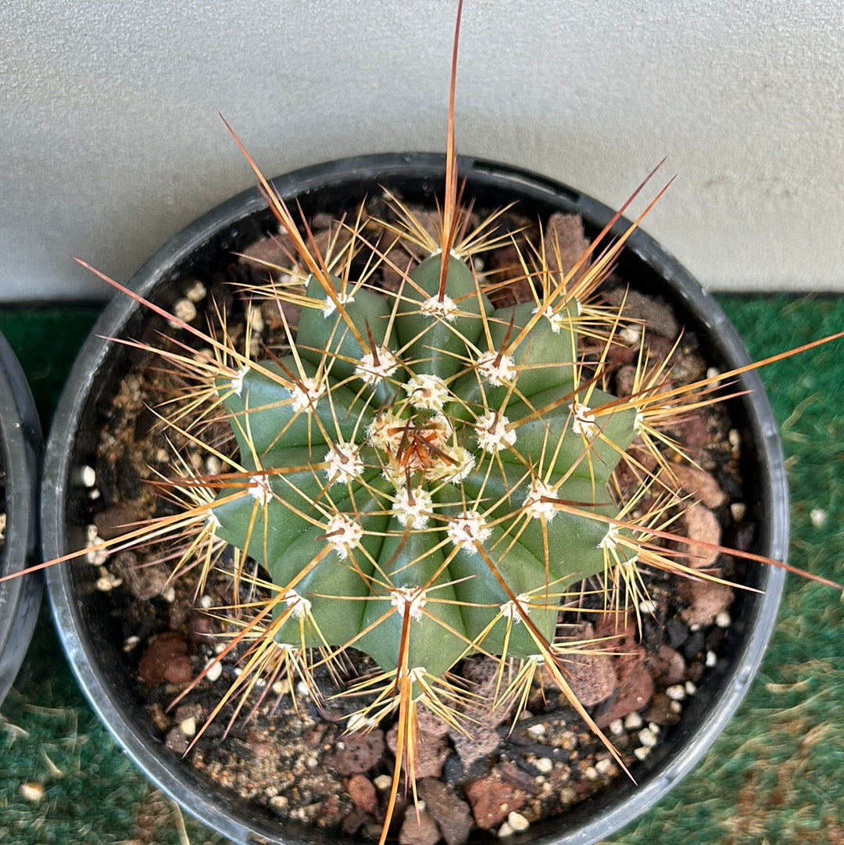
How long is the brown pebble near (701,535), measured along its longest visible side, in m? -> 0.014 m
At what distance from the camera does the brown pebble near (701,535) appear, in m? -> 0.284 m
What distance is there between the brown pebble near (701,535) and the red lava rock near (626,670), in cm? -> 3.4 cm
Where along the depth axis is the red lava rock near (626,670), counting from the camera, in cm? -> 28.6 cm
